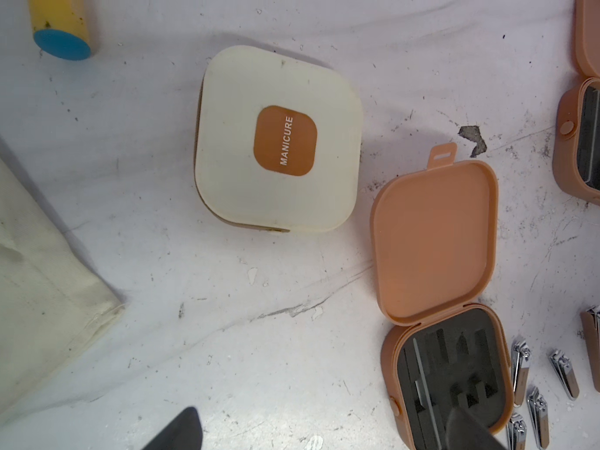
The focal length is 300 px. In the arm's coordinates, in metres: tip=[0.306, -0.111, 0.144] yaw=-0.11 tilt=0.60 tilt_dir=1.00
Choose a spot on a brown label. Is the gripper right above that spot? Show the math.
Brown label: at (287, 132)
Spot straight below the gripper: (278, 342)
Error right in the picture ~ 0.001 m
Error up in the picture ~ 0.135 m
Picture right, in the arm's axes = (cos(yaw), sin(yaw)) = (cos(-0.11), sin(-0.11)) = (0.994, -0.110)
Picture up, in the arm's axes = (-sin(yaw), cos(yaw)) = (0.110, 0.994)
Move = error right * picture right + error up * picture up = 0.001 * (0.994, -0.110) + 0.135 * (0.110, 0.994) = (0.016, 0.134) m
Goal = tip + move = (0.306, -0.111) + (0.016, 0.134) = (0.322, 0.023) m
Length of the move = sqrt(0.016**2 + 0.134**2) = 0.135 m
Lined up (within 0.02 m)? 0.135 >= 0.02, so no
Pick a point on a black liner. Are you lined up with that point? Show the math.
Black liner: at (458, 344)
Spot straight below the gripper: (278, 342)
Error right in the picture ~ 0.148 m
Error up in the picture ~ -0.009 m
Picture right, in the arm's axes = (cos(yaw), sin(yaw)) = (cos(-0.11), sin(-0.11)) = (0.994, -0.110)
Picture up, in the arm's axes = (-sin(yaw), cos(yaw)) = (0.110, 0.994)
Move = error right * picture right + error up * picture up = 0.148 * (0.994, -0.110) + (-0.009) * (0.110, 0.994) = (0.146, -0.025) m
Goal = tip + move = (0.306, -0.111) + (0.146, -0.025) = (0.452, -0.136) m
Length of the move = sqrt(0.146**2 + (-0.025)**2) = 0.148 m
Lined up (within 0.02 m)? 0.148 >= 0.02, so no
